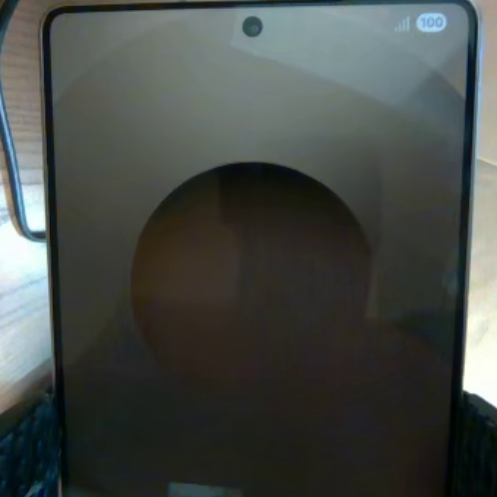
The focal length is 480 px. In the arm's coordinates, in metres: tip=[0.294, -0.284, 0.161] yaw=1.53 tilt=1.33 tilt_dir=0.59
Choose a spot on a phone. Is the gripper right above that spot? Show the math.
Phone: pixel (259, 122)
Going straight down, the gripper lands at: (253, 421)
Gap right in the picture ≈ 0.049 m
Gap up in the picture ≈ 0.024 m
Picture right, in the arm's axes = (cos(yaw), sin(yaw)) = (cos(1.53), sin(1.53)) = (0.041, 0.999)
Picture up, in the arm's axes = (-sin(yaw), cos(yaw)) = (-0.999, 0.041)
Move = gap right × picture right + gap up × picture up = 0.049 × (0.041, 0.999) + 0.024 × (-0.999, 0.041) = (-0.022, 0.050) m
Goal = tip + move = (0.294, -0.284) + (-0.022, 0.050) = (0.272, -0.234) m
Length of the move = √((-0.022)² + 0.050²) = 0.055 m
Lined up (within 0.02 m)? 0.055 ≥ 0.02, so no
